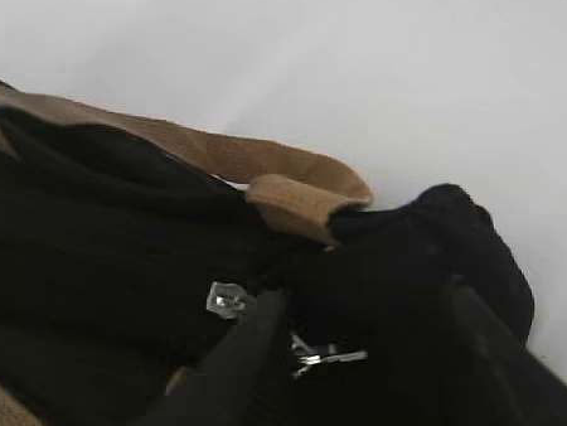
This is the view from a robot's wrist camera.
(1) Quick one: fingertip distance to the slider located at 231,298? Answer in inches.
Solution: 1.8
